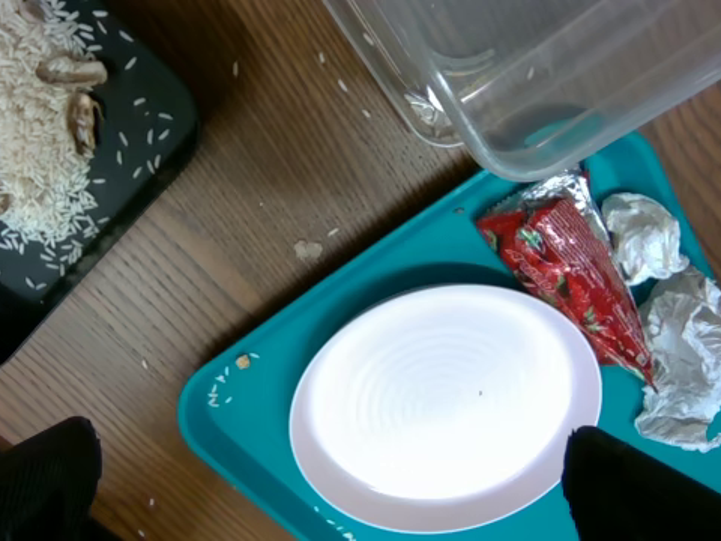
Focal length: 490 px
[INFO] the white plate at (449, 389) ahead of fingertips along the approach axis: 17 centimetres
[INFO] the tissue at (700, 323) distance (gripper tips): 25 centimetres
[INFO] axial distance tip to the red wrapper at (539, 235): 15 centimetres
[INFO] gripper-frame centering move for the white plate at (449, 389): right by 7 centimetres; down by 13 centimetres
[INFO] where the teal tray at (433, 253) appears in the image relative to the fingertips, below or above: above
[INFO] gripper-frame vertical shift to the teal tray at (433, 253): down by 4 centimetres
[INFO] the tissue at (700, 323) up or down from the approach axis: down
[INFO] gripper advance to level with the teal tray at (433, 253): 17 centimetres
